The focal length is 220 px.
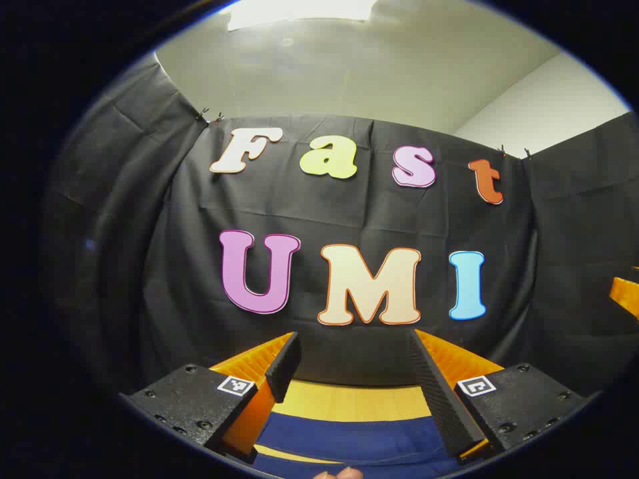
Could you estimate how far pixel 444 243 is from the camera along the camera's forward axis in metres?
0.669

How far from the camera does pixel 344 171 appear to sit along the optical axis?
733 millimetres

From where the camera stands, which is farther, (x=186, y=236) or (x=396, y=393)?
(x=186, y=236)

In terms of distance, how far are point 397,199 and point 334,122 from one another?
463mm

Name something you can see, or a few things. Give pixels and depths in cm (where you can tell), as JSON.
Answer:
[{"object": "jeans", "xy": [358, 439]}, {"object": "yellow wooden table", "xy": [350, 400], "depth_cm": 54.0}]

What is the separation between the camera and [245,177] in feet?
2.622

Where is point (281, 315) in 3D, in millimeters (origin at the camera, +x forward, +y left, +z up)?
(723, 148, -310)

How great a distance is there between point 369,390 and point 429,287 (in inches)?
20.23

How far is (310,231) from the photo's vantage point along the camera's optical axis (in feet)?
2.417

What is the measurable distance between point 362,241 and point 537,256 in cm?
75.6

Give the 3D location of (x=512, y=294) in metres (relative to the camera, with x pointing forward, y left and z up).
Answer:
(0.531, -0.717, -0.241)

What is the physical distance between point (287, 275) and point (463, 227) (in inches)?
26.90

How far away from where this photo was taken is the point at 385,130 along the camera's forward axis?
73.3cm

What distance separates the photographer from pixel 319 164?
74.8 centimetres

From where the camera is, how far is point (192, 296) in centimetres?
78.9

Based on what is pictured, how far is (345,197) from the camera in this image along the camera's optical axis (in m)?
0.732
